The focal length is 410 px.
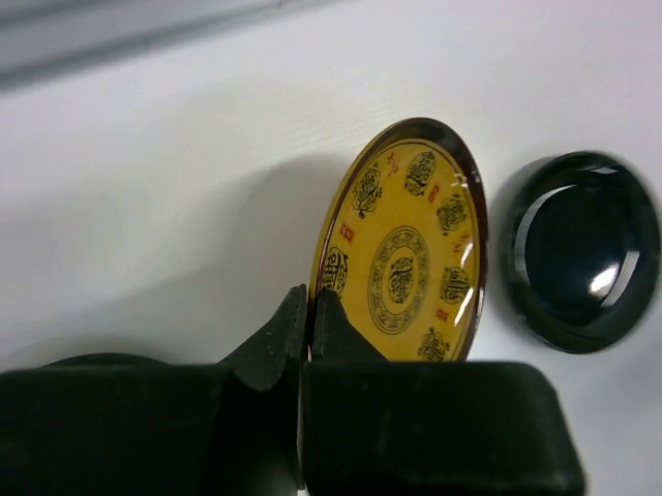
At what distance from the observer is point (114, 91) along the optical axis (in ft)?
0.720

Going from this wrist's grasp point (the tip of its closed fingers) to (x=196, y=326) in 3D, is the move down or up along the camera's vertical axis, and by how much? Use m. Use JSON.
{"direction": "down", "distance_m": 0.027}

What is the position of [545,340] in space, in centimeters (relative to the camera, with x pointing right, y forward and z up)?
(15.0, 28.7, -6.6)

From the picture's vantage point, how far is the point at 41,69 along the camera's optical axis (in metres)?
0.210

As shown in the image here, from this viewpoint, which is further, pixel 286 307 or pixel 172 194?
pixel 172 194

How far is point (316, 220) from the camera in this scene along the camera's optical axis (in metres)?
0.254

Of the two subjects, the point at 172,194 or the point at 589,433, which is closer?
the point at 172,194

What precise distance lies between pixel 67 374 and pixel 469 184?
0.621 ft

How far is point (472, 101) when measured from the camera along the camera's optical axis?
0.911 ft

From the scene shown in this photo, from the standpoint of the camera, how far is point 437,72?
0.270 m

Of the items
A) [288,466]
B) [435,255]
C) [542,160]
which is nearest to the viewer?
[288,466]

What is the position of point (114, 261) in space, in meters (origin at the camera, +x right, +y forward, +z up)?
(-0.122, 0.223, -0.007)

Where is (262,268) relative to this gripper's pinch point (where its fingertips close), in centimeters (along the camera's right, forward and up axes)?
(-3.7, 9.5, 0.7)

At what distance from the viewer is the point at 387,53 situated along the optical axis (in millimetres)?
260

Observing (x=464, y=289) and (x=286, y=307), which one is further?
(x=464, y=289)

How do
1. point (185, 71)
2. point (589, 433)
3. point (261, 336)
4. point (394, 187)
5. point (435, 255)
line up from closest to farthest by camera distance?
point (261, 336) → point (394, 187) → point (435, 255) → point (185, 71) → point (589, 433)

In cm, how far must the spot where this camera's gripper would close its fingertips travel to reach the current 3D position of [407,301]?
6.2

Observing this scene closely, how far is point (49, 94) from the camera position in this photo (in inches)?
8.32

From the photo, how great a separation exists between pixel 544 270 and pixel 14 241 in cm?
33.3

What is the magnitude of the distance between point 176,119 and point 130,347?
0.132m

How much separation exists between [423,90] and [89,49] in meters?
0.198

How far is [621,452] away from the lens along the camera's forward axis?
32.8cm

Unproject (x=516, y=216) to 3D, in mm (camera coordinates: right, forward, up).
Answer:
(127, 282, 22)

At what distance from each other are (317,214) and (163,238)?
9.1cm

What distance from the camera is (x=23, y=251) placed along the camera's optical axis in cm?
21.1

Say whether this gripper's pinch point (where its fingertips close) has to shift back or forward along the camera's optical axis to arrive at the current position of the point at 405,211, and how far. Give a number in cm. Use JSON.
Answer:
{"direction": "forward", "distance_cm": 3.7}

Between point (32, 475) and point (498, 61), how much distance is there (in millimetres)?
323
